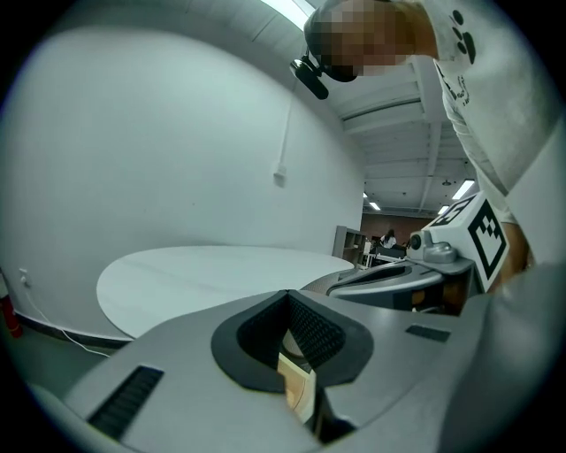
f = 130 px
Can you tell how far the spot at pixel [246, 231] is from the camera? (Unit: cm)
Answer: Approx. 86.1 cm.
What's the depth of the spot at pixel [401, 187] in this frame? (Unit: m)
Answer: Approx. 2.976 m.
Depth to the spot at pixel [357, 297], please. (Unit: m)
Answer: Approx. 0.100 m.
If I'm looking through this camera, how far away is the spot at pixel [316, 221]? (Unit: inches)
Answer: Approx. 52.4 in.
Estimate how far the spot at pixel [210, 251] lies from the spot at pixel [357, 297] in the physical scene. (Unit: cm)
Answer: Approx. 66.8 cm.
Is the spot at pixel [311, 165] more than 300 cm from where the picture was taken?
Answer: No.
